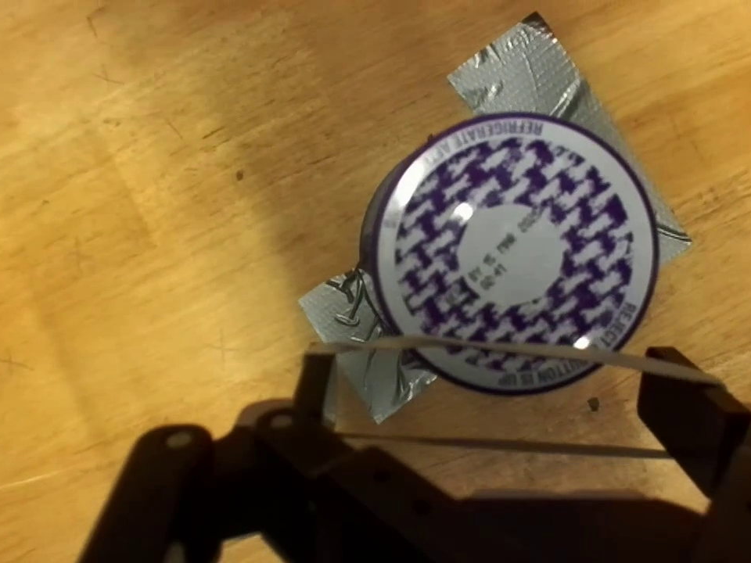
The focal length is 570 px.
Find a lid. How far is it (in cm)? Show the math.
Position in the image: (513, 252)
Edge pixels: (379, 218), (656, 237)
Size in pixels = sqrt((656 - 379)**2 + (237 - 218)**2) = 278 px
Real size ~ 6.4 cm
Distance from the camera = focal length * real size / size in pixels = 570 * 6.4 / 278 = 13.1 cm
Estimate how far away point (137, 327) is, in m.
0.28
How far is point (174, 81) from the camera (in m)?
0.28
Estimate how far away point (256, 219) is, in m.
0.28
